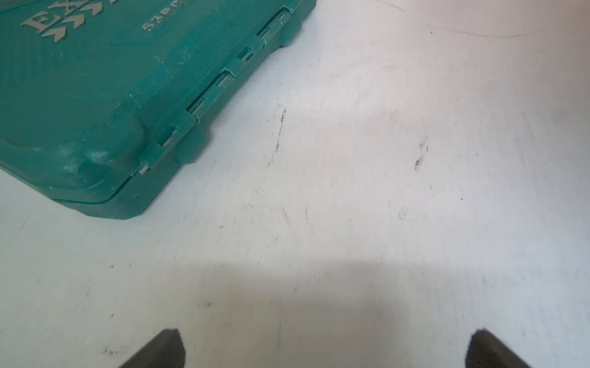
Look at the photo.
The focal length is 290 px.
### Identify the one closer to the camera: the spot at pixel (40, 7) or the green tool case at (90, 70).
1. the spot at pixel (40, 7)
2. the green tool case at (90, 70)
2.

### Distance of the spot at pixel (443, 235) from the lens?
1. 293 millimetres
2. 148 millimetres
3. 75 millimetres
2.

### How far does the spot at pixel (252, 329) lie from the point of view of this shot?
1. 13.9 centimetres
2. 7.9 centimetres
1.

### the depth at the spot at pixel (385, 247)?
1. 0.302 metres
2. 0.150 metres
2.

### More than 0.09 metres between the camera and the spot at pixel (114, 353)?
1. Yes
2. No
1.

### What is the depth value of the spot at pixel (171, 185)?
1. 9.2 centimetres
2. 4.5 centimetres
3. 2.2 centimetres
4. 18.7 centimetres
4.

